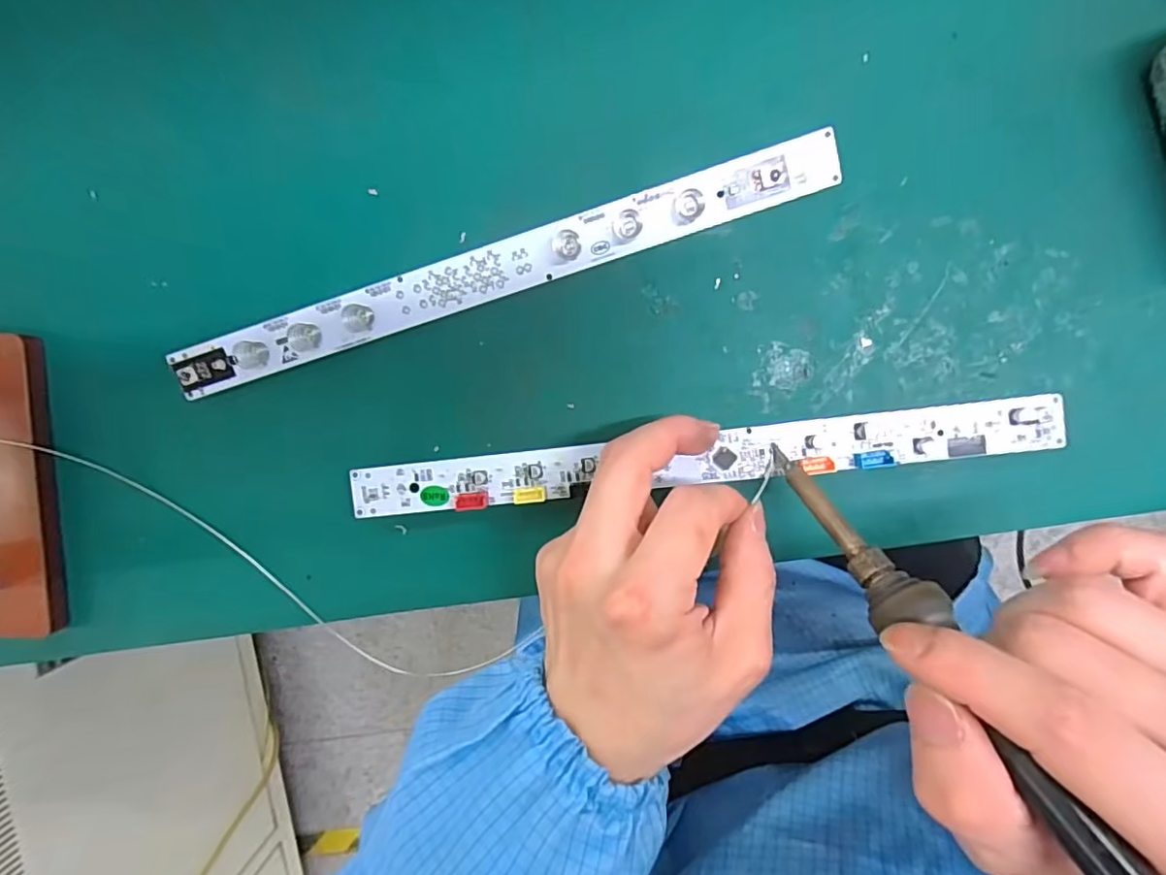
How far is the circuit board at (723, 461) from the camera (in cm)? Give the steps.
Edge pixels: (353, 497), (1066, 420)
Real span ≈ 29.6 cm
Span in the image = √((1066 - 353)² + (497 - 420)²) = 717 px
Focal length ≈ 580 px
Distance from the camera = focal length × real span / span in the image = 580 × 29.6 / 717 = 23.9 cm
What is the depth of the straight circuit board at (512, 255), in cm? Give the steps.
Edge pixels: (178, 382), (837, 154)
Real span ≈ 28.8 cm
Span in the image = √((837 - 178)² + (382 - 154)²) = 697 px
Distance from the camera = focal length × real span / span in the image = 580 × 28.8 / 697 = 24.0 cm
